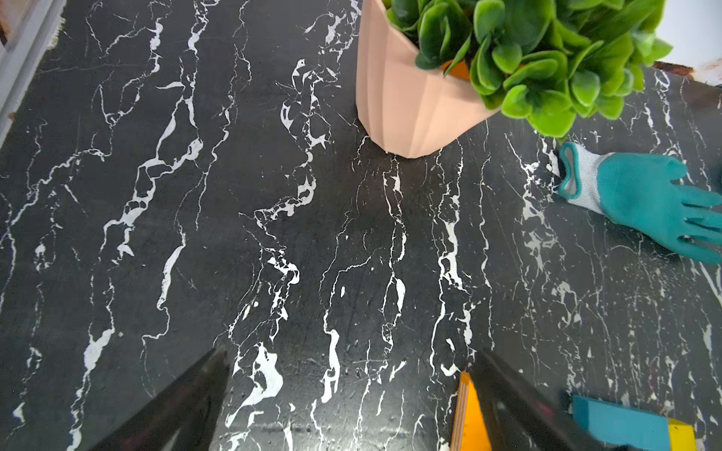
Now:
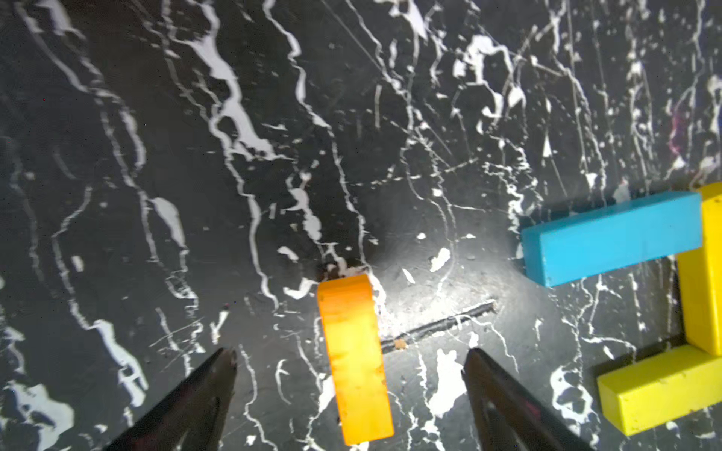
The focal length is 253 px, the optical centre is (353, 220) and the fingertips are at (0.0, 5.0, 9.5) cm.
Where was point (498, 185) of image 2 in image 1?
[564, 361]
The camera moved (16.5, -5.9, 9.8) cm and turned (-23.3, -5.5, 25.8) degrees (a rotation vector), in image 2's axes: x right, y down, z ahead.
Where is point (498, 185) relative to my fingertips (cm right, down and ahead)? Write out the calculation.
Same point in image 1: (564, 361)
Lens distortion: small
With the camera's turn undone = (564, 361) rotated by (23.3, 5.5, -25.8) degrees = (613, 146)
Disparity in x = 613 - 498 = 115 px
Pixels from centre = 613 - 353 = 260 px
Depth = (focal length * move right - pixels from centre * move ahead) / disparity = (253 * 16.5 - 260 * 9.8) / 115 = (4174.5 - 2548) / 115 = 1626.5 / 115 = 14.1 cm
Right of the camera: about 8.1 cm
Down from the camera: about -1.8 cm
From the fingertips = (right, down, depth) - fingertips = (8.1, -1.8, 14.1) - (0.0, 5.0, 9.5) = (8.1, -6.8, 4.6) cm
Between the fingers? no
